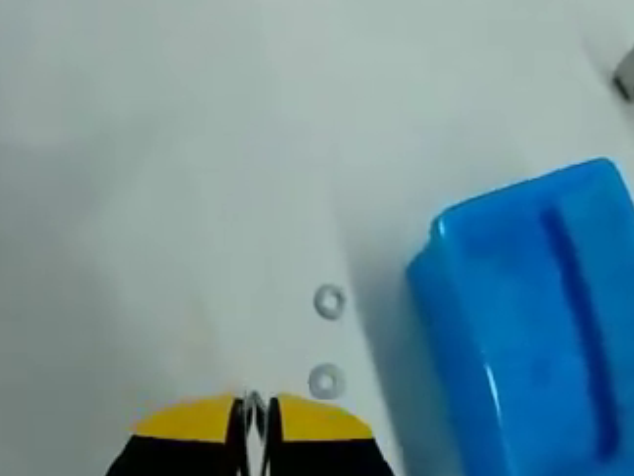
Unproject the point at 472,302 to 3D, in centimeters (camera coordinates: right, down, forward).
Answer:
(5.7, 2.4, 14.1)

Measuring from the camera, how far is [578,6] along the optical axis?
0.973 feet

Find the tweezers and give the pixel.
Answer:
[251, 447]

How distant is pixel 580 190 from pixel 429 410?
0.434 ft

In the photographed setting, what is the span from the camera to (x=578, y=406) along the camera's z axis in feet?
0.601

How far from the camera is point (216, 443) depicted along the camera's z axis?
0.251 ft

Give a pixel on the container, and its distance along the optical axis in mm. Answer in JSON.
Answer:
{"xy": [560, 351], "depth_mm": 191}

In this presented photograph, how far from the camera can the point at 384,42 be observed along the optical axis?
237mm

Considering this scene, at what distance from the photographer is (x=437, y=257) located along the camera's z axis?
0.152 metres

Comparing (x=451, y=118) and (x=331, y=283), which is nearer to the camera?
(x=331, y=283)

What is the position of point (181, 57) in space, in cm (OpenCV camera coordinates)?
(-7.7, -10.4, 21.4)

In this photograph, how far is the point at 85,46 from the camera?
0.209 meters

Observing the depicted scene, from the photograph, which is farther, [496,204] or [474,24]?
[474,24]

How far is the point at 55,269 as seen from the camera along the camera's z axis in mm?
169

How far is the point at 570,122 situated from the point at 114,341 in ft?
1.002

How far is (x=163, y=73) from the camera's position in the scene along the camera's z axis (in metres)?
0.209

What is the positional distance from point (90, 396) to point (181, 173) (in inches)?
4.58

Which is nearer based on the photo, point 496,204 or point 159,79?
point 496,204
